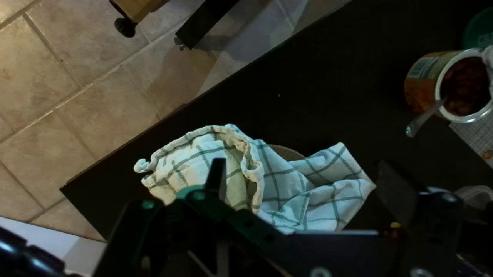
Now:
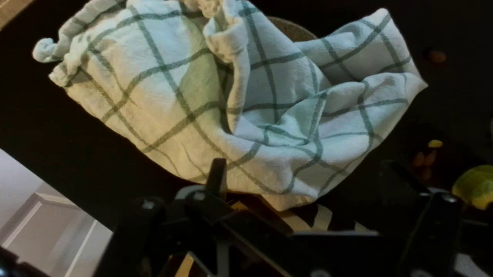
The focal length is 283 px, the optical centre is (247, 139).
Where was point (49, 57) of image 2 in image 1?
[143, 170]
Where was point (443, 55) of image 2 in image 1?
[385, 163]
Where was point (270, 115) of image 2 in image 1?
[276, 205]
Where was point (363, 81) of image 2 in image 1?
[332, 185]
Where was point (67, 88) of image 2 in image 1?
[150, 188]
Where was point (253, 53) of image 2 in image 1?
[265, 168]
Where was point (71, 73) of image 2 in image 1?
[158, 181]
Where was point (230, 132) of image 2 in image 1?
hidden
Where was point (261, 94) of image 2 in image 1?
[269, 191]
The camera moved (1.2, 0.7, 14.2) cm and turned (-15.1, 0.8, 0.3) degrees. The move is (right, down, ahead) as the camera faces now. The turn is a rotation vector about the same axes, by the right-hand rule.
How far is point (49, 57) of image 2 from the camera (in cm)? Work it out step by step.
Same point in image 1: (143, 170)
Lens distortion: small
With the camera's turn undone = (143, 170) rotated by (15.1, -0.8, -0.3) degrees = (138, 95)
Parallax in x = 138 - 49 = 89 px
Pixels from centre = 138 - 247 = -109 px
Depth = (focal length * move right - pixels from centre * move ahead) / parallax = (283 * 1.2 - (-109) * 14.2) / 89 = (339.6 - (-1547.8)) / 89 = 1887.4 / 89 = 21.2 cm
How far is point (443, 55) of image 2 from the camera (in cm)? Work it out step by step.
Same point in image 1: (385, 163)
Lens distortion: small
With the camera's turn undone = (385, 163) rotated by (15.1, -0.8, -0.3) degrees = (382, 87)
Parallax in x = 382 - 443 = -61 px
Pixels from centre = 382 - 247 = 135 px
Depth = (focal length * move right - pixels from centre * move ahead) / parallax = (283 * 1.2 - 135 * 14.2) / (-61) = (339.6 - 1917) / (-61) = -1577.4 / (-61) = 25.9 cm
